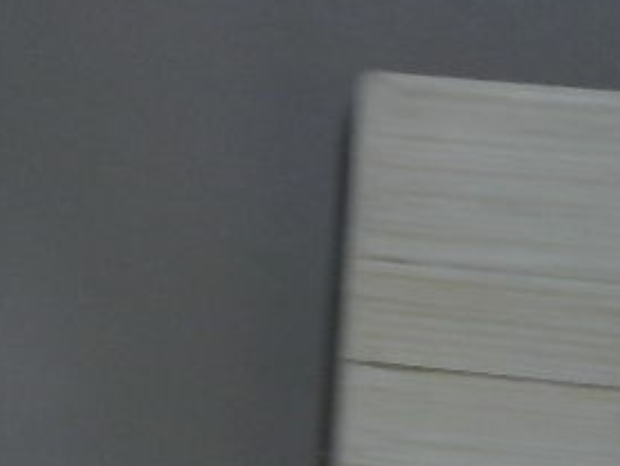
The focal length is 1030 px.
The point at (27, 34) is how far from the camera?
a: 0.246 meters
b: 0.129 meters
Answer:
a
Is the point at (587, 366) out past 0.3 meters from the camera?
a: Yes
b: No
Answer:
b
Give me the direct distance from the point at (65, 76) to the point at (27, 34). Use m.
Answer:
0.014 meters
